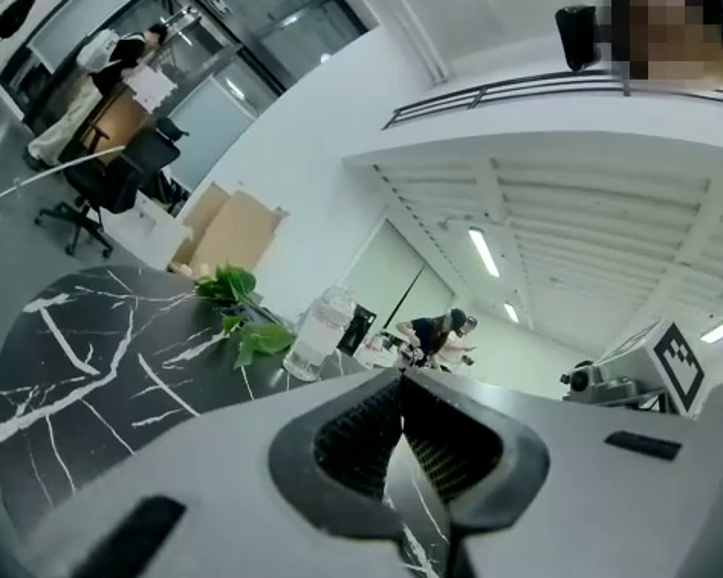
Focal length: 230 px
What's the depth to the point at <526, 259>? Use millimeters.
About 2833 millimeters.
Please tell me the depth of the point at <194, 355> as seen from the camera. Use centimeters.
Roughly 31.0 centimeters from the viewpoint.
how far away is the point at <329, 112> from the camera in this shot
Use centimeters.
Somewhere near 263.6 centimeters.
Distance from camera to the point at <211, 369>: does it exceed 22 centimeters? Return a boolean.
True
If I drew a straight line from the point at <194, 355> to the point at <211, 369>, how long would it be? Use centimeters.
I get 3.2 centimeters.
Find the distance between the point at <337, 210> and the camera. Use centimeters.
Maybe 325.9 centimeters.
